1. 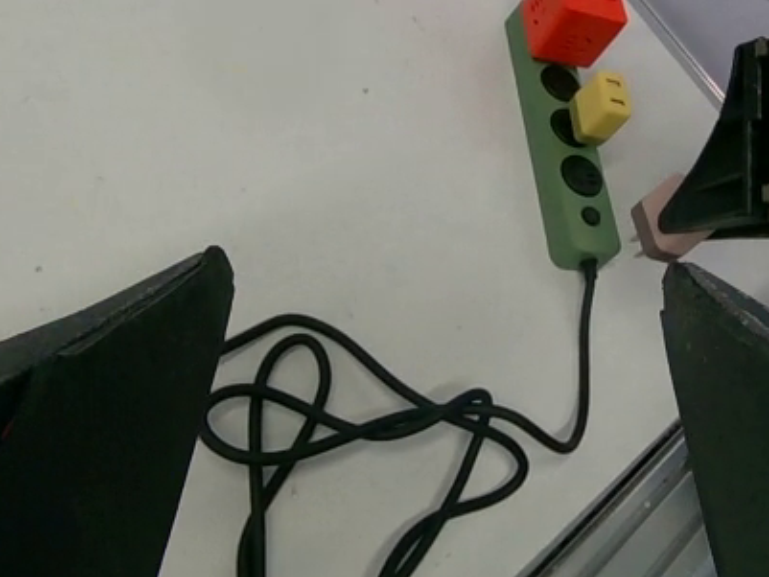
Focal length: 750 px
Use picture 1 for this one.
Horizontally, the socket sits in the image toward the right.
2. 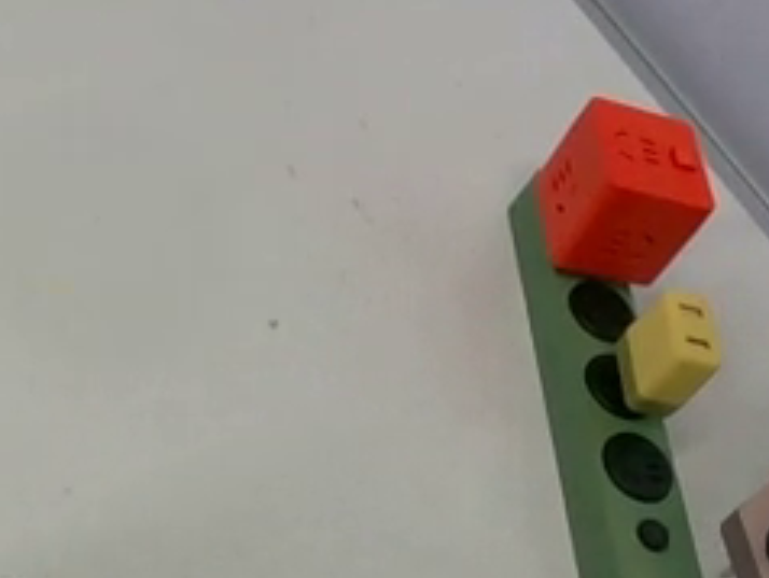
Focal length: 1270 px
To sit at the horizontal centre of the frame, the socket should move left.
